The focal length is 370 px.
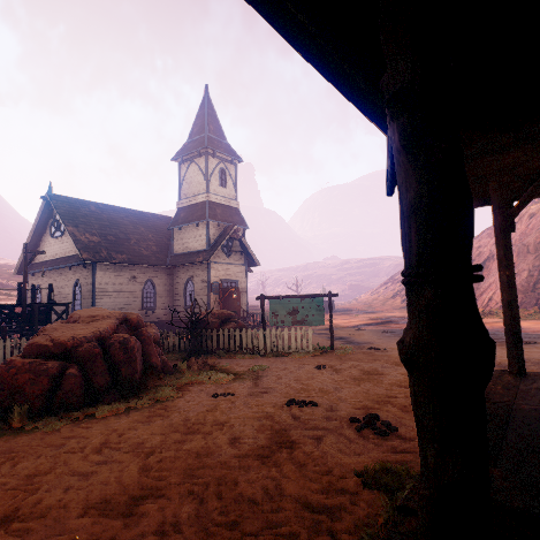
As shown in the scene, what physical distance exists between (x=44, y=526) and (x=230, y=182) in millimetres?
27176

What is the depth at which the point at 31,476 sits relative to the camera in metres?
4.88

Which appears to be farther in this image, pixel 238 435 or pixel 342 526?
pixel 238 435

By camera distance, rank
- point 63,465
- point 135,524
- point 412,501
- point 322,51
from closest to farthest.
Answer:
point 412,501
point 322,51
point 135,524
point 63,465

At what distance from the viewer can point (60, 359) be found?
26.1ft

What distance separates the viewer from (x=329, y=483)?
4.24 m

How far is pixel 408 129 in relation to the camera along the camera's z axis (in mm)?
1543

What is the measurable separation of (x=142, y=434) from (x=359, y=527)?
13.1 feet

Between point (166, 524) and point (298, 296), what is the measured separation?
12.1 metres

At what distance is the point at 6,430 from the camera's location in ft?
22.1

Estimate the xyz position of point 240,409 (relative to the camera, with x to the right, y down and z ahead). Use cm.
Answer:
(-58, 274, 735)

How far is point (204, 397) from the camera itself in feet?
27.4

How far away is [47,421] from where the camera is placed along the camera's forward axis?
22.7ft

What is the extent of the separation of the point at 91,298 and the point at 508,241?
23.7m

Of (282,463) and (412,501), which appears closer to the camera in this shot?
(412,501)

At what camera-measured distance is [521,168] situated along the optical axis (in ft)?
15.0

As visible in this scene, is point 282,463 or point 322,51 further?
point 282,463

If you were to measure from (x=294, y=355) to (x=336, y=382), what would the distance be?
4.38 metres

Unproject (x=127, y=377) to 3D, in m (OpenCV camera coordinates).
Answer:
(-3.20, 2.40, 8.45)

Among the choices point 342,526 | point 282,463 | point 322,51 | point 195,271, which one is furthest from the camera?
point 195,271

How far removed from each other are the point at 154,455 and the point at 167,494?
115 centimetres

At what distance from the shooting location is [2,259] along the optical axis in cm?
8113

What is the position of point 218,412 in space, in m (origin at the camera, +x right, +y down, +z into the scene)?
(-0.98, 2.72, 7.15)
